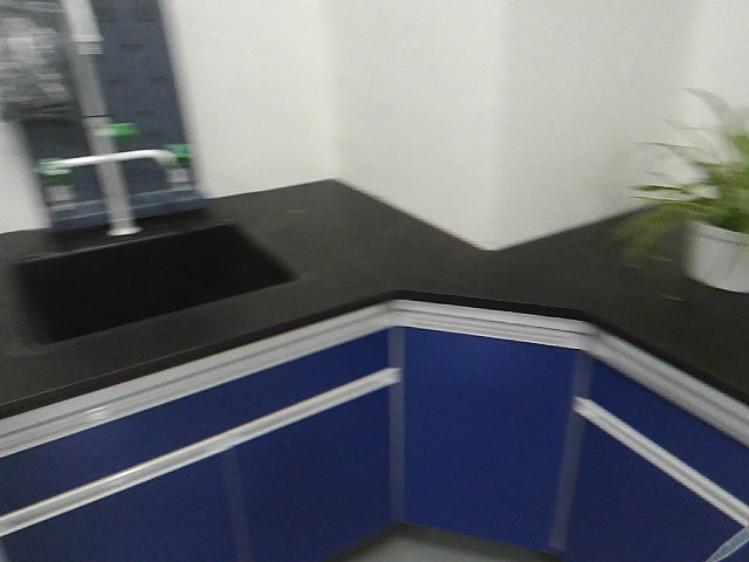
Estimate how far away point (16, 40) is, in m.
1.264
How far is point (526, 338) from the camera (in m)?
1.183
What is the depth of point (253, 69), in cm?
164.9
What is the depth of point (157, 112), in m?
1.532
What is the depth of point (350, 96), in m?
1.521
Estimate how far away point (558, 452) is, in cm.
122.6
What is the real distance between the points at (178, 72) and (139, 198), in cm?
35.7
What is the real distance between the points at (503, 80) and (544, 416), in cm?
73.2
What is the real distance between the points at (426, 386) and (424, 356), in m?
0.081
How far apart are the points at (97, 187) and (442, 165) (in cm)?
90.1
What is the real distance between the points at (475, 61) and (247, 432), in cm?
88.8
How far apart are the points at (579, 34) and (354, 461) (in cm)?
114.1
